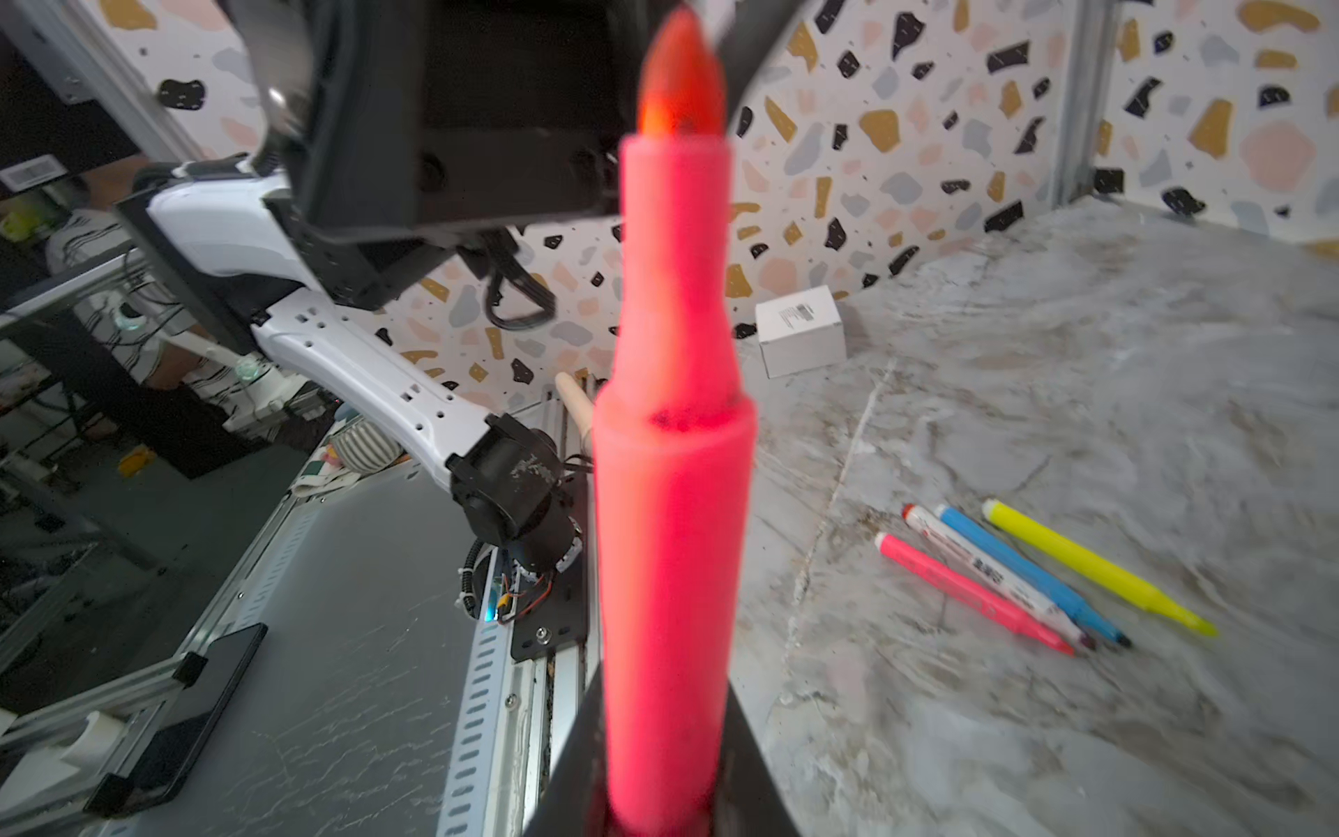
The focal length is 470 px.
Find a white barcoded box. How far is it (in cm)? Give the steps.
Location: (802, 338)
Edges: (759, 341), (841, 321)
Size in pixels = √((841 - 759)² + (341 - 321)²) = 84 px
Actual size ≈ 9.0 cm
Depth = focal length × actual size / size in pixels = 470 × 9.0 / 84 = 50.4 cm
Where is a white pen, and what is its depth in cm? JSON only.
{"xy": [997, 577], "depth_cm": 31.0}
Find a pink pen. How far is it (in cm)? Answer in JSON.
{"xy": [913, 559], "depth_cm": 34.1}
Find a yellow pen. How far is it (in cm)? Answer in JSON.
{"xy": [1081, 559], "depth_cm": 30.4}
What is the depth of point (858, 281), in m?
0.706
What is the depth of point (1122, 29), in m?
0.537
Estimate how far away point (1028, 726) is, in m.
0.264
